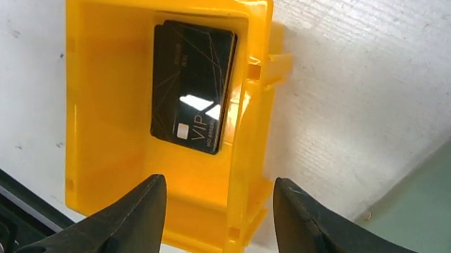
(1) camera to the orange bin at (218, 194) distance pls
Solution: About 28.5 centimeters.
